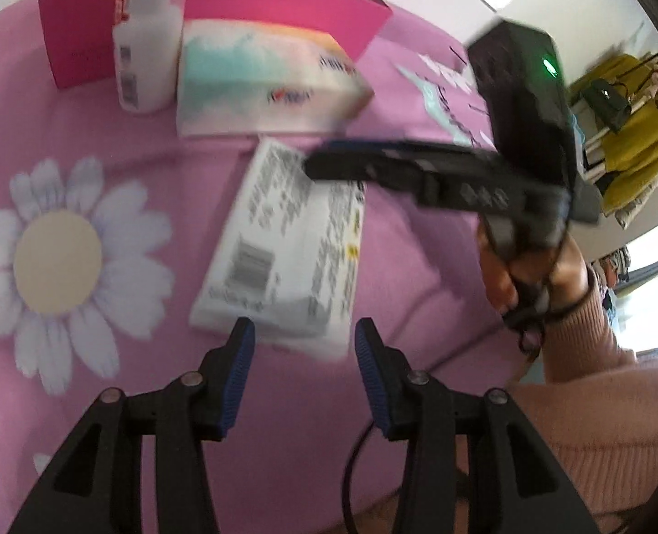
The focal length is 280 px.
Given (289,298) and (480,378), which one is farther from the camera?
(480,378)

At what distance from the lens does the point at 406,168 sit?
0.114 m

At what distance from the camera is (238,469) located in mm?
107

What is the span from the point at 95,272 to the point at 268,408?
0.111 metres

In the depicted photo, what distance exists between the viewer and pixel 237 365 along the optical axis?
90 mm

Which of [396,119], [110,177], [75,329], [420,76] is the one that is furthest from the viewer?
[420,76]

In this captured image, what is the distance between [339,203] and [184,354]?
12.0 cm

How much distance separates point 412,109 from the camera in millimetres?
269

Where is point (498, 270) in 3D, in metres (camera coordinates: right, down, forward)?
(0.105, 0.003, 0.151)

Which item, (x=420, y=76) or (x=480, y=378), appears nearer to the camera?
(x=480, y=378)

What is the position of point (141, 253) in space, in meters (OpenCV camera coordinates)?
(-0.094, -0.006, 0.119)

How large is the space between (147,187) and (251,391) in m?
0.122

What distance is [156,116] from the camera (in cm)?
14.0

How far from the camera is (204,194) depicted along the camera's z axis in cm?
14.3

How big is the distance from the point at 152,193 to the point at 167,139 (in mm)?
38

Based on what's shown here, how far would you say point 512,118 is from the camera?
0.112 m

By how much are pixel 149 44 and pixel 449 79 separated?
19.00 inches

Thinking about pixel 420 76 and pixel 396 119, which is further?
pixel 420 76

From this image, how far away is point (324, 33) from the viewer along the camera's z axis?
171 mm

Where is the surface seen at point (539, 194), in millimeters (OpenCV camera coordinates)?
(90, -29, 91)

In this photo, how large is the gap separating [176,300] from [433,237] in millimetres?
187

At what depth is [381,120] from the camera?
23.4 centimetres

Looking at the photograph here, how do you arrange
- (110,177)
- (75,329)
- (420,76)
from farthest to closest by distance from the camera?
(420,76) > (110,177) > (75,329)
